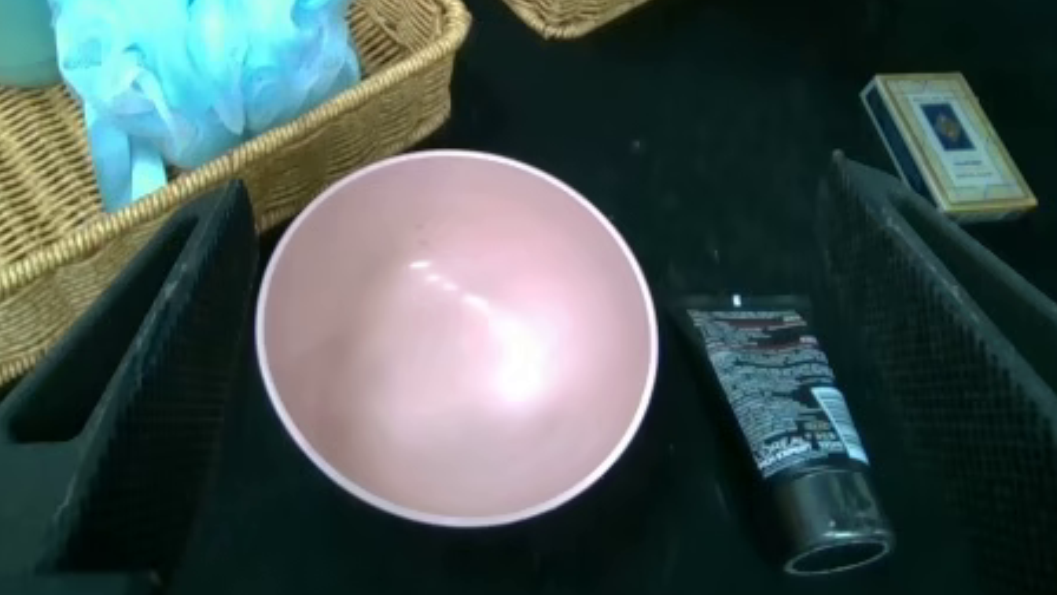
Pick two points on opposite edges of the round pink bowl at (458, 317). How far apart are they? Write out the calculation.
Real size ≈ 14.8 cm
Opposite edges: (258, 338), (654, 338)
Size in pixels = 654 - 258 = 396 px
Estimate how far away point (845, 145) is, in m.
0.448
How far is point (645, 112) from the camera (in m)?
0.439
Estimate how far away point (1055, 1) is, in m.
0.547
